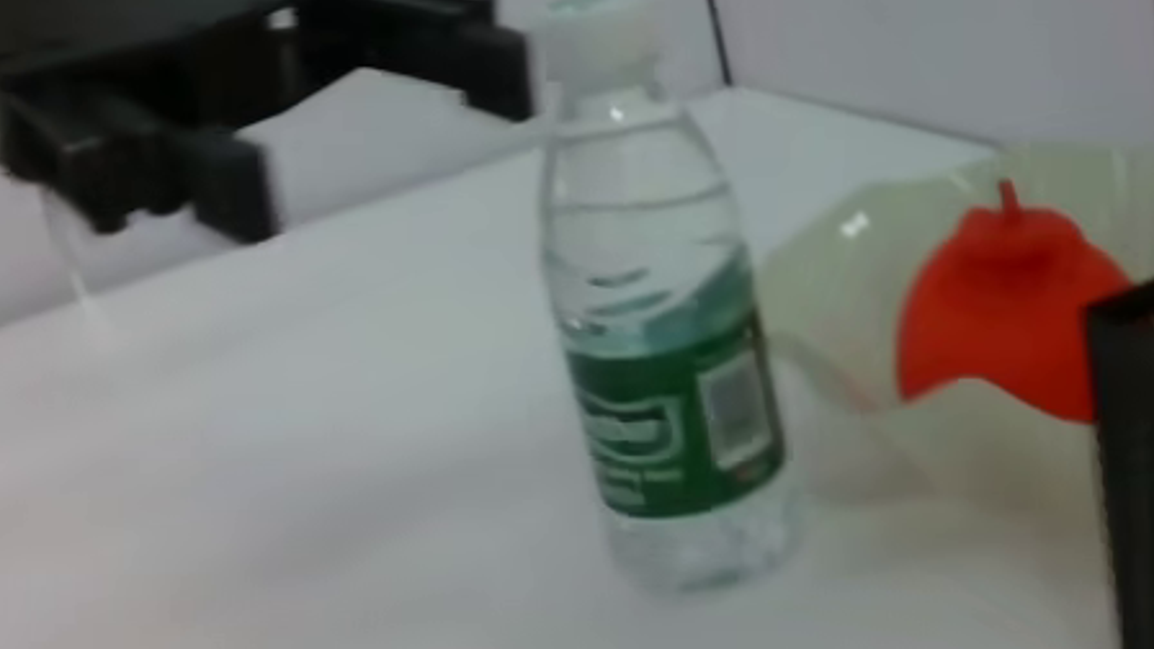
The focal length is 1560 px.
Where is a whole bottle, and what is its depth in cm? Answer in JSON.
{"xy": [665, 395], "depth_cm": 43.8}
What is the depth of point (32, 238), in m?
0.84
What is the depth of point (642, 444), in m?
0.44
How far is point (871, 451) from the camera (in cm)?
52.8
